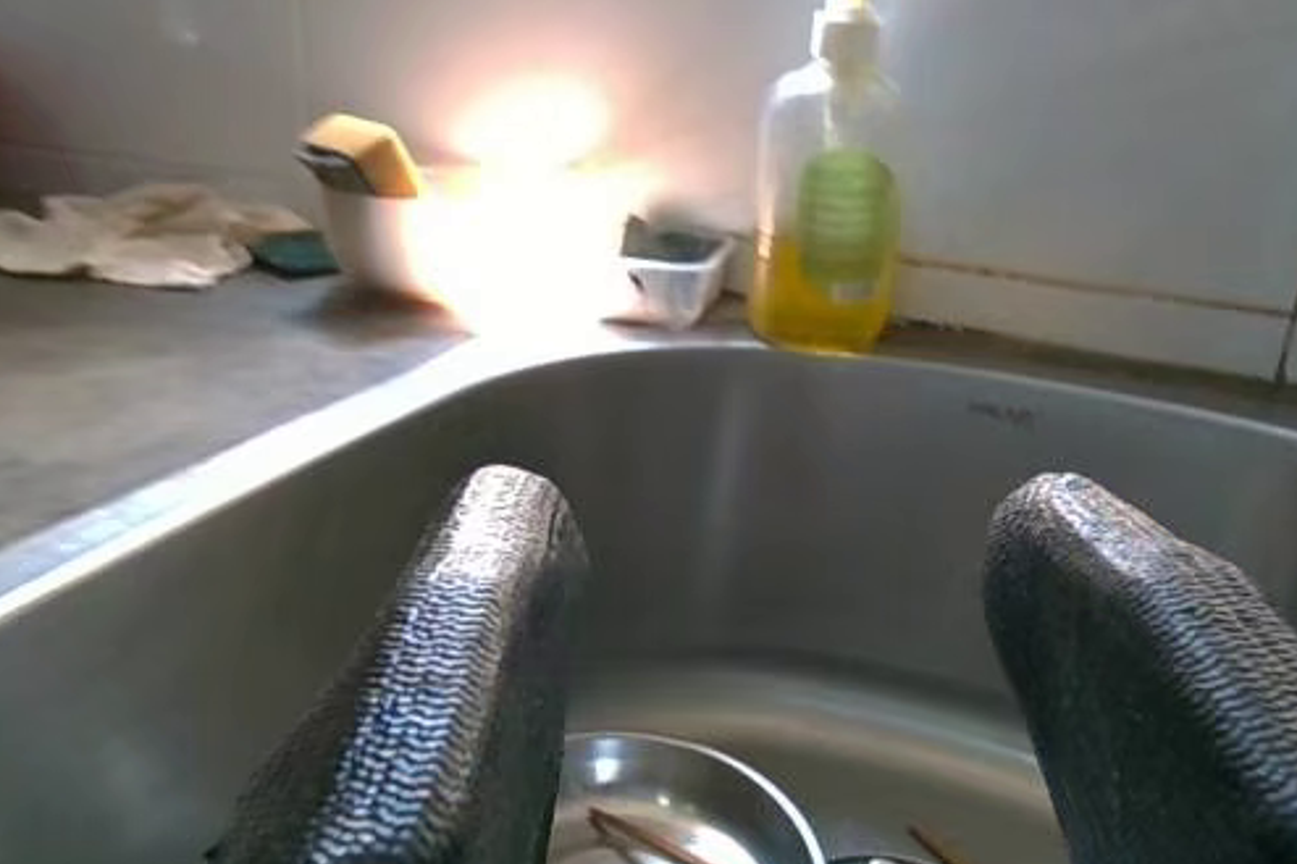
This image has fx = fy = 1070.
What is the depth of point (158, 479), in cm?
33.9
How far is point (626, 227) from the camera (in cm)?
60.0
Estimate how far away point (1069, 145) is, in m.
0.515
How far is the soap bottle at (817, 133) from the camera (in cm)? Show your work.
Physical size ≈ 6.5 cm
Endpoints: (761, 130), (897, 139)
Size in the image = √((897 − 761)² + (139 − 130)²) = 136 px
Depth = focal length × physical size ÷ size in the image = 1070 × 6.5 ÷ 136 = 51.1 cm
